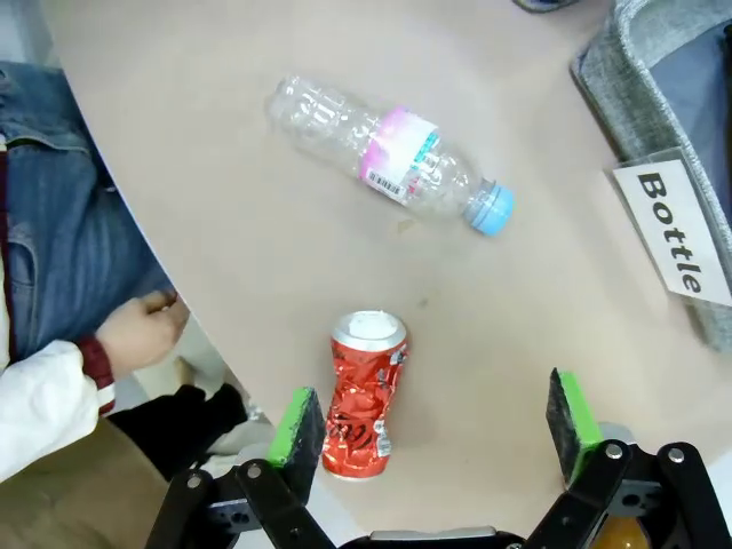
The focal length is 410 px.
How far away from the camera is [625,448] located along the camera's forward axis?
86 millimetres

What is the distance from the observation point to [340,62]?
279 millimetres

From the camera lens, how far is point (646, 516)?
0.263ft

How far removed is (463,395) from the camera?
330 millimetres

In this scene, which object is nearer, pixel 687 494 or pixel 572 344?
pixel 687 494

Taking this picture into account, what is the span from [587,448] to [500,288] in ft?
0.757

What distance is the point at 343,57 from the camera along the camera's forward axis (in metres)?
0.278

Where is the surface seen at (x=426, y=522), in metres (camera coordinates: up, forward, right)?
(-0.230, 0.351, 0.067)

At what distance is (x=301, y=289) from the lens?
304mm

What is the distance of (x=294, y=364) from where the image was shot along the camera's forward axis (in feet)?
1.027

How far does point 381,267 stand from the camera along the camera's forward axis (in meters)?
0.306

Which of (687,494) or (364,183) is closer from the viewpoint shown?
(687,494)

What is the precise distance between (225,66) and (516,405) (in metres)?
0.366

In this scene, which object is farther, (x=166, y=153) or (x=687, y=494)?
(x=166, y=153)

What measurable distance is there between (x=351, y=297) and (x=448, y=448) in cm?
16.1

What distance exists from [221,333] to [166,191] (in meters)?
0.116

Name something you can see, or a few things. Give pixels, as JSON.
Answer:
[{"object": "crushed red can", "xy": [360, 394]}]

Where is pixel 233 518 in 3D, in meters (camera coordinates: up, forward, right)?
(-0.061, 0.093, -0.032)
